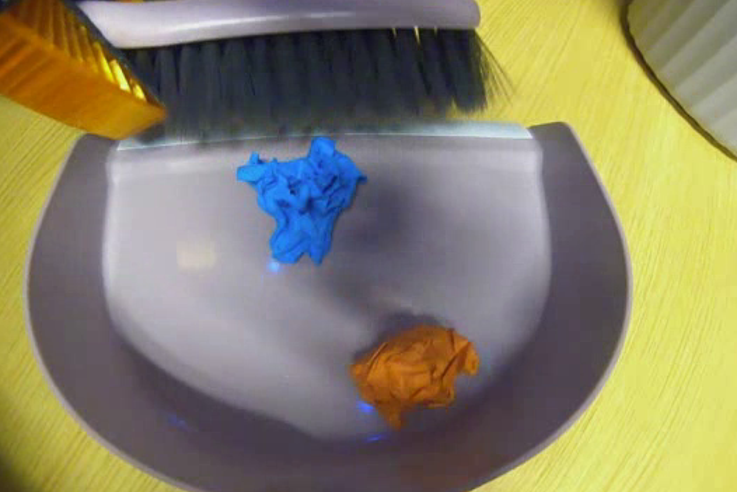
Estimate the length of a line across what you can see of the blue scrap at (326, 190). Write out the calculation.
True span: about 4.1 cm
Edge pixels: (271, 215), (363, 174)
Apparent span = sqrt((363 - 271)^2 + (215 - 174)^2) = 101 px
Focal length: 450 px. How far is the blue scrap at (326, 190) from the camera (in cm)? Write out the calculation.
Depth = focal length * true span / apparent span = 450 * 4.1 / 101 = 18.3 cm
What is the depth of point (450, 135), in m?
0.181
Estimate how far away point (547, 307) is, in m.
0.169
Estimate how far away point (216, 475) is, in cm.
12.0
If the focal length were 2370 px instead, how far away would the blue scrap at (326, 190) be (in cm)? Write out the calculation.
Depth = focal length * true span / apparent span = 2370 * 4.1 / 101 = 96.2 cm
